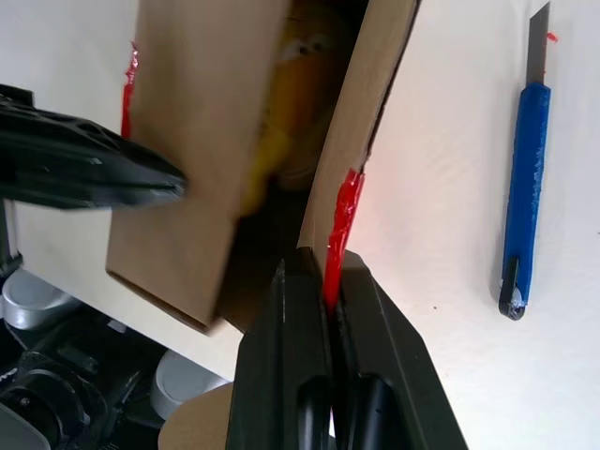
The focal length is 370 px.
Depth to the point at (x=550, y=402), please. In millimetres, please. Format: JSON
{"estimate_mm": 208}

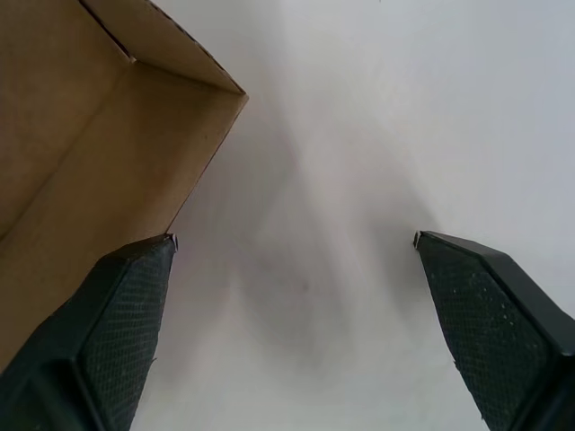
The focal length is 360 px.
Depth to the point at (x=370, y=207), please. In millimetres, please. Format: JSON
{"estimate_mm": 109}

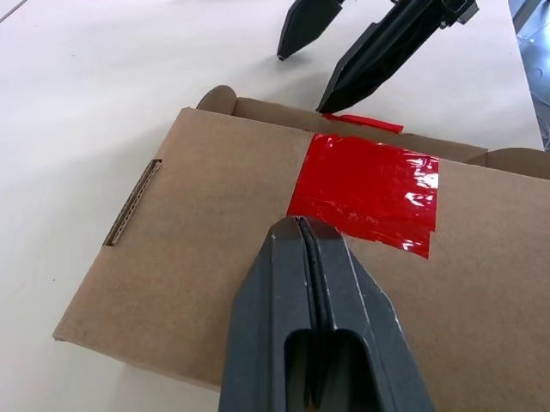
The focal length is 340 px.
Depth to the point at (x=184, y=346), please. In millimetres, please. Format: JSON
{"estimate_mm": 86}

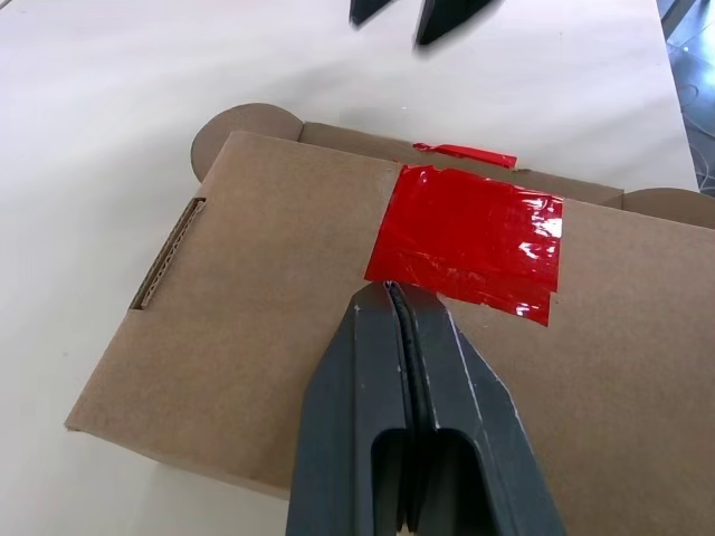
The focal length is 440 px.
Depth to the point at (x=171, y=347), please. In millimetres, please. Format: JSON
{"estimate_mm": 95}

